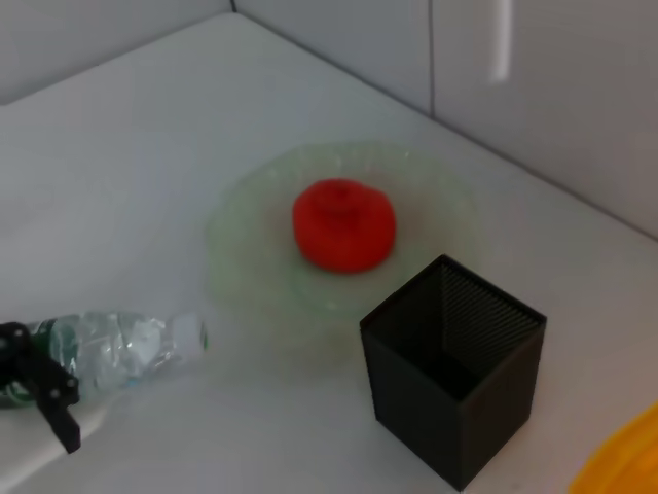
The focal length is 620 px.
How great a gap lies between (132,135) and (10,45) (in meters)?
0.214

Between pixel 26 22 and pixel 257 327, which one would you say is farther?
pixel 26 22

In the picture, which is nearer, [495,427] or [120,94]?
[495,427]

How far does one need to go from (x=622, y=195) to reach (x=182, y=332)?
365 mm

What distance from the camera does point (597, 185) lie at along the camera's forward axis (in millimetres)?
528

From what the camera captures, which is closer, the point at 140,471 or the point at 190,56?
the point at 140,471

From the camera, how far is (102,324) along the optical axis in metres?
0.440

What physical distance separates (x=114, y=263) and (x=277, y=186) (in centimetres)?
16.2

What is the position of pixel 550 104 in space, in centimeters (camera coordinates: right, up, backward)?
(17.8, 11.9, -52.0)

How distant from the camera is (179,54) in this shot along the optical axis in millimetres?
825

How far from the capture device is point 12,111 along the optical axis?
76.9 centimetres

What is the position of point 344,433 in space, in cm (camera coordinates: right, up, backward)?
(0.6, -12.3, -41.3)

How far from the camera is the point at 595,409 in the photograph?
406 mm

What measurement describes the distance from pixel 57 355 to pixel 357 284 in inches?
8.80

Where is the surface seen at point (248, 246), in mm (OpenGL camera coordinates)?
(-73, 2, -518)

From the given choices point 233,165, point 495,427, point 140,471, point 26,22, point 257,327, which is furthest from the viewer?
point 26,22

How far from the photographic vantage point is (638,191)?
1.631 feet

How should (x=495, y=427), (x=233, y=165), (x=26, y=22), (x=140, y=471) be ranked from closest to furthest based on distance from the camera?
(x=495, y=427)
(x=140, y=471)
(x=233, y=165)
(x=26, y=22)

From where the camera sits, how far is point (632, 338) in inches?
17.40

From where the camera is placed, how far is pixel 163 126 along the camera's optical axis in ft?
2.321

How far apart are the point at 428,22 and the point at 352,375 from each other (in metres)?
0.340

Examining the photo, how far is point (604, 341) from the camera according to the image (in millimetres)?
442

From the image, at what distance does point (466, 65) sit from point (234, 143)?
0.253m
